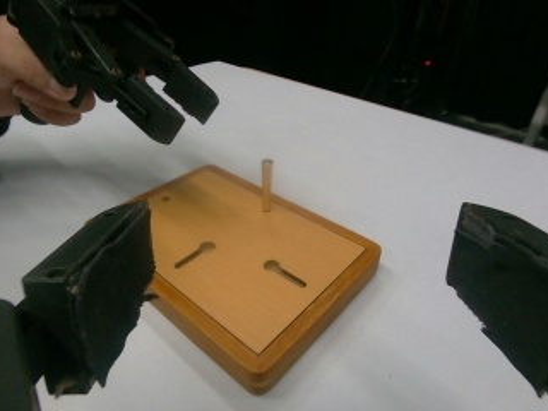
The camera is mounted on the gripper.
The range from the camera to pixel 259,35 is 148.9 centimeters.
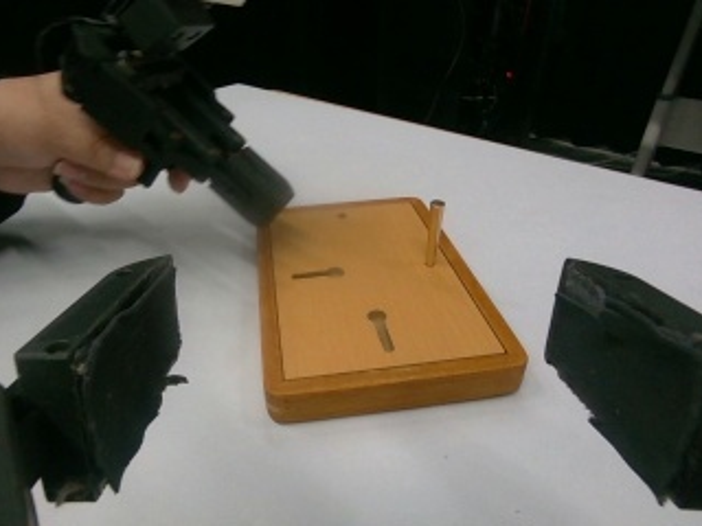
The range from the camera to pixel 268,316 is 24.2 centimeters.
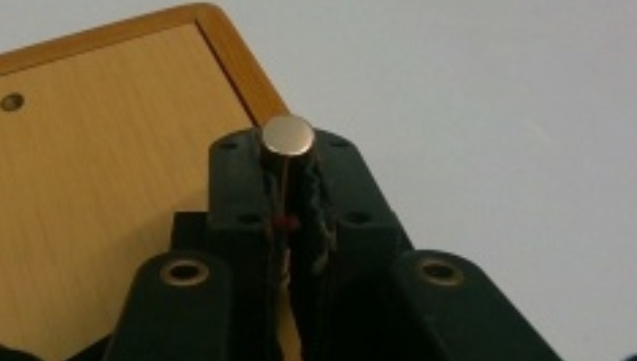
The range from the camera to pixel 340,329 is 8.3 centimeters.
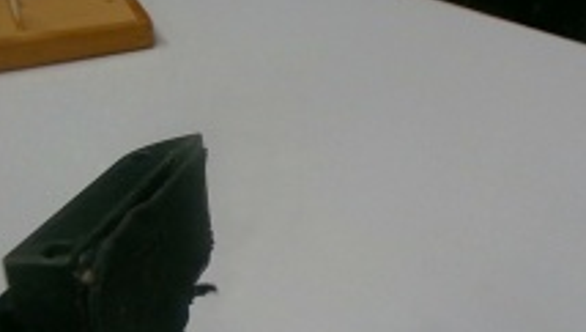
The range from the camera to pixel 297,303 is 24.7 centimeters.
